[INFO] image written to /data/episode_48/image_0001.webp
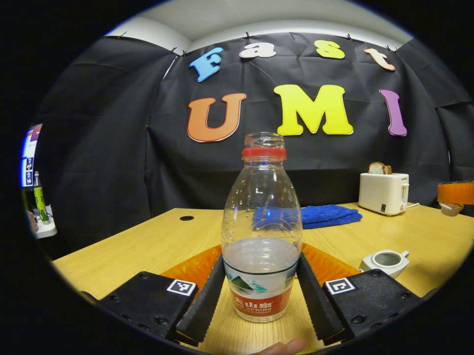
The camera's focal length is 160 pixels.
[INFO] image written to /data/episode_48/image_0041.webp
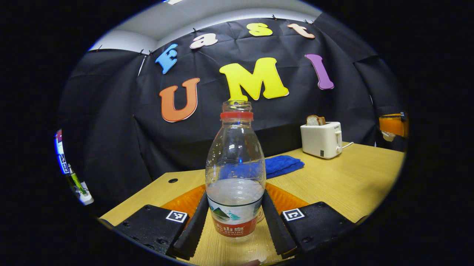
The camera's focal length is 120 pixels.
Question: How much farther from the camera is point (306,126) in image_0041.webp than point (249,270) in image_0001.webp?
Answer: 38.2 cm

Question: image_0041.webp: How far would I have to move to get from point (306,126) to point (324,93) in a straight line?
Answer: roughly 33.9 cm

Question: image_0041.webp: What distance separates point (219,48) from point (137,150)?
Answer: roughly 97.8 cm

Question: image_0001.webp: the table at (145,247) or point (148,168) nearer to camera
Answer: the table at (145,247)

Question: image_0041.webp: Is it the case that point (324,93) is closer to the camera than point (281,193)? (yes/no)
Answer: no

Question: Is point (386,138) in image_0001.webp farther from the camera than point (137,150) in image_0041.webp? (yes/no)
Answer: no

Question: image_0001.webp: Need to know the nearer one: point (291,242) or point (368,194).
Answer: point (291,242)

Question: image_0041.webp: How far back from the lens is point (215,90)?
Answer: roughly 60.5 cm

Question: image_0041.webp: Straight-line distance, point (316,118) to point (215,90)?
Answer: roughly 53.7 cm

